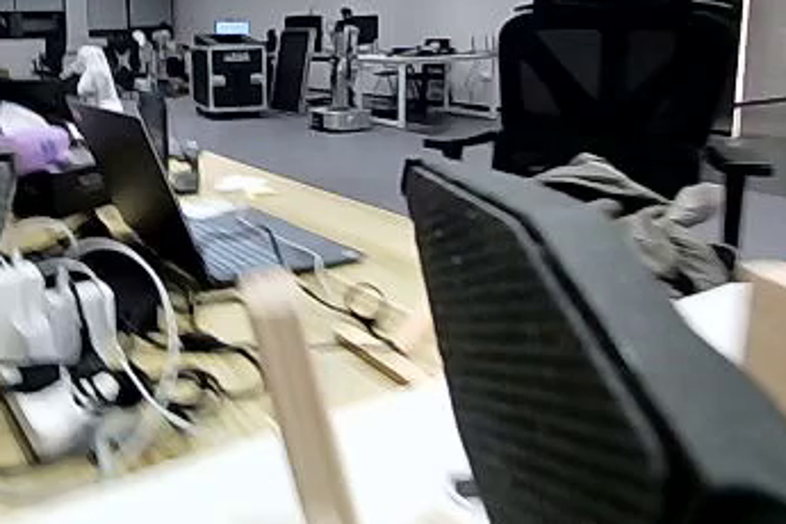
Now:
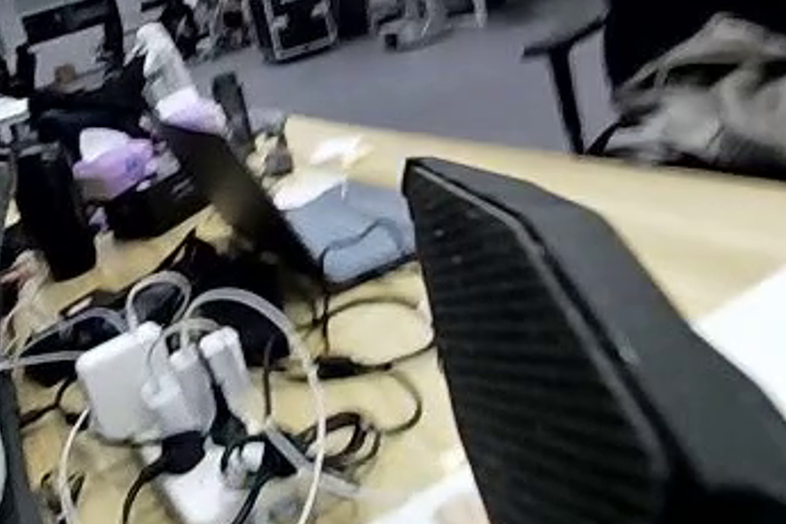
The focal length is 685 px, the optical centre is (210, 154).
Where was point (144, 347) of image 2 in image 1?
[22, 284]
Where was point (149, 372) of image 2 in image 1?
[22, 305]
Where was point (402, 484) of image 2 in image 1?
[231, 434]
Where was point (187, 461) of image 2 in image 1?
[39, 383]
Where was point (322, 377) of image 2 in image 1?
[182, 346]
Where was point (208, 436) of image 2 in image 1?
[64, 366]
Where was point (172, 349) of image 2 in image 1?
[48, 285]
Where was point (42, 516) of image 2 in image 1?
out of view
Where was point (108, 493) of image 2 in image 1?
out of view
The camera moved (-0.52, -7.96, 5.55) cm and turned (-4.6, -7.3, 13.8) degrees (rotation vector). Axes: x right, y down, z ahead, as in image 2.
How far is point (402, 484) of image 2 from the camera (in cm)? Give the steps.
In image 1: (231, 434)
Lens distortion: small
Corrected for the turn = (231, 434) rotated by (4.6, 7.3, -13.8) degrees = (376, 353)
Shift in y = 353 - 484 = -131 px
Pixels from centre = 353 - 154 = 199 px
Depth = (focal length × move down - pixels from centre × move ahead) / shift = (685 × (-7.96) - 199 × 5.55) / (-131) = (-5452.6 - 1104.45) / (-131) = -6557.05 / (-131) = 50.1 cm
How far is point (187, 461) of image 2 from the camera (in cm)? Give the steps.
In image 1: (39, 383)
Lens distortion: small
Corrected for the turn = (39, 383) rotated by (4.6, 7.3, -13.8) degrees = (182, 342)
Shift in y = 342 - 461 = -119 px
Pixels from centre = 342 - 154 = 188 px
Depth = (focal length × move down - pixels from centre × move ahead) / shift = (685 × (-7.96) - 188 × 5.55) / (-119) = (-5452.6 - 1043.4) / (-119) = -6496 / (-119) = 54.6 cm
